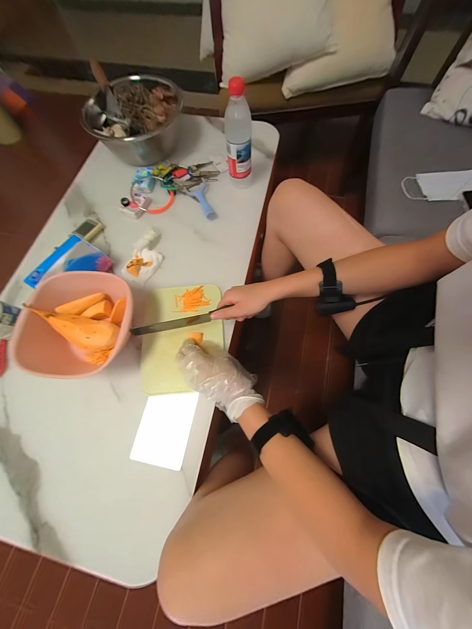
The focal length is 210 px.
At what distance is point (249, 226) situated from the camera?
2.044 ft

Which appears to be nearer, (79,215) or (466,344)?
(466,344)

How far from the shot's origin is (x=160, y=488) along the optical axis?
0.420 m

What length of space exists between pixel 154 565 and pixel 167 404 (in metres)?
0.253

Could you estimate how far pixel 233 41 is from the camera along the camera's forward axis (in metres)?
0.721

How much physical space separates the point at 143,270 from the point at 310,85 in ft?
2.864

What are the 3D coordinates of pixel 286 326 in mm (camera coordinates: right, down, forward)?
(198, 49, 831)

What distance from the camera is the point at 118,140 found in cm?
57.4

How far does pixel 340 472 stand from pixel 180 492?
0.314 metres

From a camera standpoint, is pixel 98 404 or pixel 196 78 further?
pixel 196 78

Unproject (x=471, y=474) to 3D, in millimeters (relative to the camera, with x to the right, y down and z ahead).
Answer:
(209, 143, 189)

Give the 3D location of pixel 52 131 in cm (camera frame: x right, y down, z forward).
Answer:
(-135.2, -135.0, 156.7)

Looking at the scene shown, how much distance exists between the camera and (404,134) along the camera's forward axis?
0.642 m

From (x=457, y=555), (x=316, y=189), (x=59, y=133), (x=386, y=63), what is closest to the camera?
(x=457, y=555)

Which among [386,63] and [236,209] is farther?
[386,63]

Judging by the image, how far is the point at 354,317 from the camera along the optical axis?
1.342ft

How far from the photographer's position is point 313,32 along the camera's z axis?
69.9 centimetres

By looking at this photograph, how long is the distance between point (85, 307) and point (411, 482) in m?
0.637

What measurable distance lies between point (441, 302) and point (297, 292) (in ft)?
0.622

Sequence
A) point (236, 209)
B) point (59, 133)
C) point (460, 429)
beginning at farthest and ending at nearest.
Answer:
point (59, 133) > point (236, 209) > point (460, 429)

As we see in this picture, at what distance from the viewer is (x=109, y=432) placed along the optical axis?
44.6 centimetres

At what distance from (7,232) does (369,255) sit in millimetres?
2547

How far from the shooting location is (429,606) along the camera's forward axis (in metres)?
0.150
